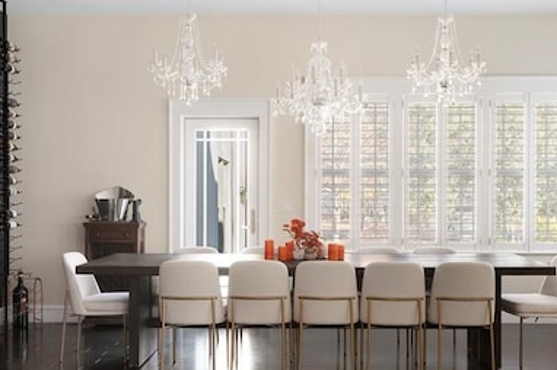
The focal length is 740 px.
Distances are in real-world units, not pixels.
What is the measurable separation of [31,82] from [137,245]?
206 cm

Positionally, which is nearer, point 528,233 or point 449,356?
point 449,356

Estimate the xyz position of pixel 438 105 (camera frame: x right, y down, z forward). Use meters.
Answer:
(1.64, -0.81, 7.59)

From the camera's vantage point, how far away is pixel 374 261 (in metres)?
5.45

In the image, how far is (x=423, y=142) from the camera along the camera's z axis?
25.0 ft

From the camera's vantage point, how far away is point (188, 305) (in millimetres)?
5120

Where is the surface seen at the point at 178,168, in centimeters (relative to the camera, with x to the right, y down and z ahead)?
(-102, -17, 767)

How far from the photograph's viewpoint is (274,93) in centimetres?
763

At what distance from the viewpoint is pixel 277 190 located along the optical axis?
768 centimetres

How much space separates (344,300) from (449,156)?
305 cm

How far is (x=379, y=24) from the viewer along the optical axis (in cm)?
762

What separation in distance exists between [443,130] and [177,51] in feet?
9.29

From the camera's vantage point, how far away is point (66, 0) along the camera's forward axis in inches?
281

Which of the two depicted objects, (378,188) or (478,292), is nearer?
(478,292)

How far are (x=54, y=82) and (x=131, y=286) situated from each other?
3.06 m

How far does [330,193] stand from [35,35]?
3.42 meters

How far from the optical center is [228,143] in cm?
774

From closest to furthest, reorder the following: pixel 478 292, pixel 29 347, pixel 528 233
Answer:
1. pixel 478 292
2. pixel 29 347
3. pixel 528 233

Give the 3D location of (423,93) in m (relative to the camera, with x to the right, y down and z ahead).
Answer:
(1.41, -0.88, 7.19)

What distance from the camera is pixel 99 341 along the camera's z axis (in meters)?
6.63

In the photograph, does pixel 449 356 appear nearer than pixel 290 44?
Yes

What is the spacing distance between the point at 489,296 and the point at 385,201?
263 cm

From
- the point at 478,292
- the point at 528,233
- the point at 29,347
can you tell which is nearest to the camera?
the point at 478,292
